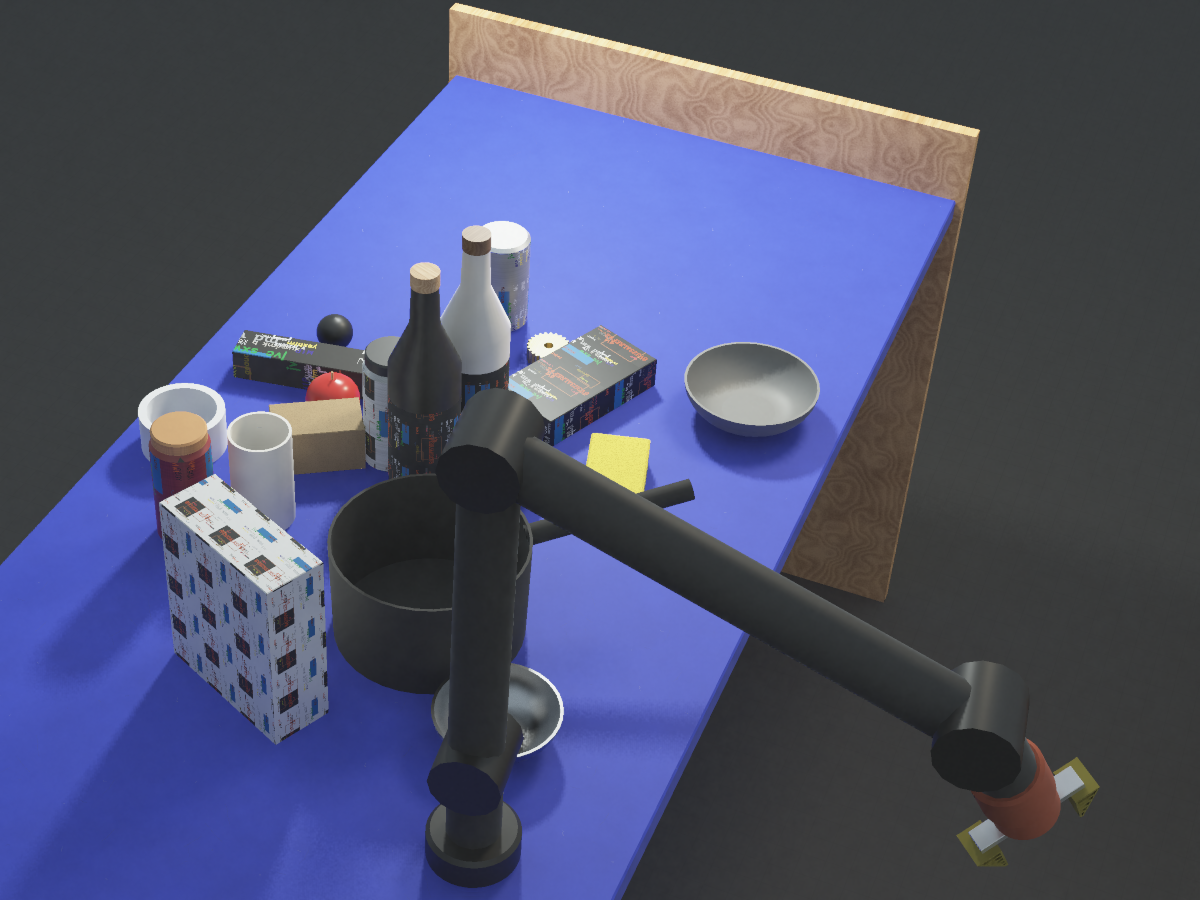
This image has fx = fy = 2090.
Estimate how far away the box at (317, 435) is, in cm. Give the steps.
Physical span ≈ 7.6 cm
Opposite edges: (315, 401), (321, 471)
Apparent span = √((321 − 315)² + (471 − 401)²) = 70 px
Depth = focal length × physical span / apparent span = 2090 × 7.6 / 70 = 226.9 cm
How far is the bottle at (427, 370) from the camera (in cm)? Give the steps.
Physical span ≈ 7.5 cm
Opposite edges: (387, 371), (461, 370)
Apparent span = √((461 − 387)² + (371 − 370)²) = 74 px
Depth = focal length × physical span / apparent span = 2090 × 7.5 / 74 = 211.8 cm
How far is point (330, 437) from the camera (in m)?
2.253
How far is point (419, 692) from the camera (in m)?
2.035
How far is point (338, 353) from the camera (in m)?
2.386
